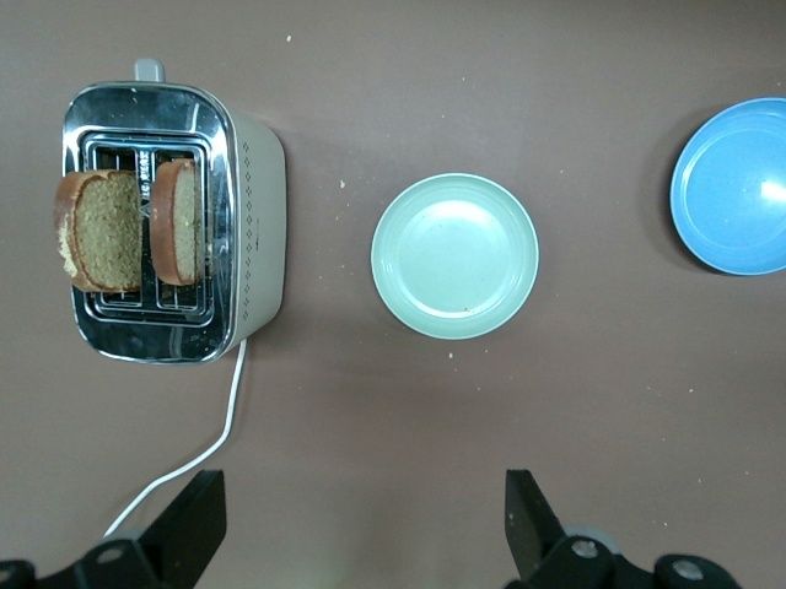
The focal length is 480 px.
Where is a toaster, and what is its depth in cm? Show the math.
Position in the image: (135, 125)
Edge pixels: (174, 85), (174, 362)
Size in pixels = 362 − 85 = 277 px
True size ≈ 24.2 cm
Depth = focal length × true size / size in pixels = 480 × 24.2 / 277 = 41.9 cm
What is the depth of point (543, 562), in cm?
10.4
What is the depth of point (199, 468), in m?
0.652
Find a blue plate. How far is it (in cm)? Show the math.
Position in the image: (730, 172)
Edge pixels: (728, 109), (728, 271)
Size in pixels = 271 − 109 = 162 px
True size ≈ 18.7 cm
Depth = focal length × true size / size in pixels = 480 × 18.7 / 162 = 55.4 cm
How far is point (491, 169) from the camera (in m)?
0.570
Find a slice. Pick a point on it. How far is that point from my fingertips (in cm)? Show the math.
Where the fingertips would meet: pixel (367, 479), depth ≈ 16.4 cm
Slice: pixel (96, 203), depth ≈ 38.9 cm
Forward = object depth − fingertip depth = 38.9 − 16.4 = 22.5 cm
Right of the fingertips ≈ -23.7 cm
Down from the fingertips ≈ -14.2 cm
Straight-line distance = √(forward² + right² + down²) = √(22.5² + (-23.7)² + (-14.2)²) = 35.6 cm
